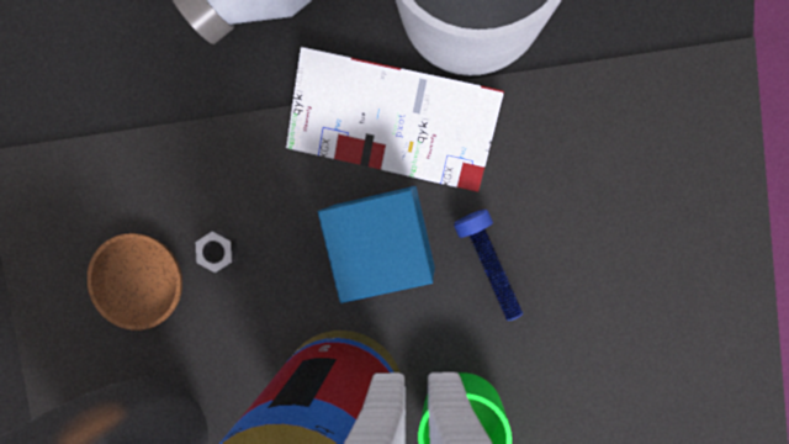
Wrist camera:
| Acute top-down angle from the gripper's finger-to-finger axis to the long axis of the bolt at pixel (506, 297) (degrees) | 67 |
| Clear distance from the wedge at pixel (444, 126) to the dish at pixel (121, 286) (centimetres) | 8.5 |
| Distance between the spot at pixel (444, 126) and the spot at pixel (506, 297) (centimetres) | 9.4 |
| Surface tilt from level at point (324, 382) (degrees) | 90 |
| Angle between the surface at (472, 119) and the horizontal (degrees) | 11 |
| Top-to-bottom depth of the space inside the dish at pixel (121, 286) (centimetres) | 0.8 |
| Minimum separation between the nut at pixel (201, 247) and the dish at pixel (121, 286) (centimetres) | 1.2 |
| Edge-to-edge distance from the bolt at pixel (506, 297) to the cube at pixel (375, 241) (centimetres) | 1.5 |
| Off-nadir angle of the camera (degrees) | 8 |
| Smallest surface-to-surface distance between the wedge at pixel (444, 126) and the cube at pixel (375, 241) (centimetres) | 0.4 |
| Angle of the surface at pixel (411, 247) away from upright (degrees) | 90 |
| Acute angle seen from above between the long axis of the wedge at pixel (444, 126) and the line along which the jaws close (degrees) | 14 |
